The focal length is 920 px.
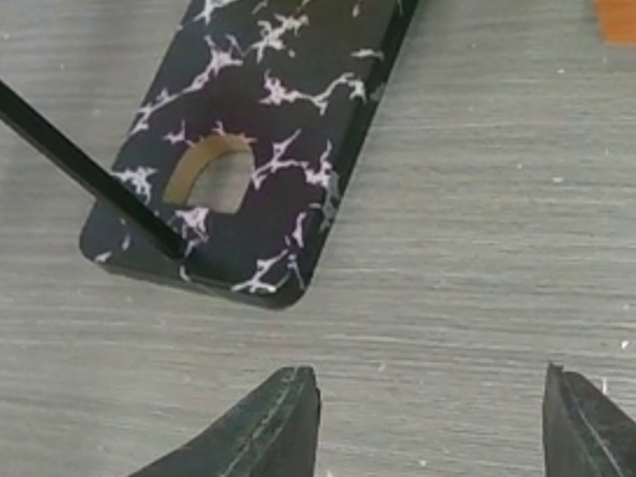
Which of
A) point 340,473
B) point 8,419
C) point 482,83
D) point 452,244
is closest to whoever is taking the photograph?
point 340,473

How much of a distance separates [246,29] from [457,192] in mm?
169

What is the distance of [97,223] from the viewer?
0.523 metres

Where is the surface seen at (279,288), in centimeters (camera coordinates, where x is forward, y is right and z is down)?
(45.6, -1.8, 2.5)

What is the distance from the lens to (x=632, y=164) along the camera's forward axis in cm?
42.3

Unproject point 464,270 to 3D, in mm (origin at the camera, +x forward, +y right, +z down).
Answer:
(437, 71, 15)

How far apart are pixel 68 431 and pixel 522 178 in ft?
0.877

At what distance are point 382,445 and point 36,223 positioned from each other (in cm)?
27.0

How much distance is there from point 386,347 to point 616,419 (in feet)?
1.070

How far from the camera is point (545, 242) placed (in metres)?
0.425

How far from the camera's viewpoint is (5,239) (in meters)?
0.577

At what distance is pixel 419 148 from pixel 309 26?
0.101 meters

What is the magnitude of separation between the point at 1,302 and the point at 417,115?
26.4 centimetres

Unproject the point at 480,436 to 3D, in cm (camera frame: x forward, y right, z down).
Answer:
(39.7, 7.2, 8.7)

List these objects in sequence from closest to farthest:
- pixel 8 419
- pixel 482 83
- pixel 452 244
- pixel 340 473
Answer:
1. pixel 340 473
2. pixel 452 244
3. pixel 482 83
4. pixel 8 419

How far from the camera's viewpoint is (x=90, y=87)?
60.7cm

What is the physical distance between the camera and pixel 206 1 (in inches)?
22.33

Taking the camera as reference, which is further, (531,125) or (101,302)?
(101,302)

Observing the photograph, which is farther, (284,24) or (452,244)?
(284,24)

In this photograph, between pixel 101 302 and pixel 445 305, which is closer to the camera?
pixel 445 305

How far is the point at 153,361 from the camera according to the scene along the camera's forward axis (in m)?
0.490

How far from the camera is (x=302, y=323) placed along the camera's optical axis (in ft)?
1.515

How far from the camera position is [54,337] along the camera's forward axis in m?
0.526
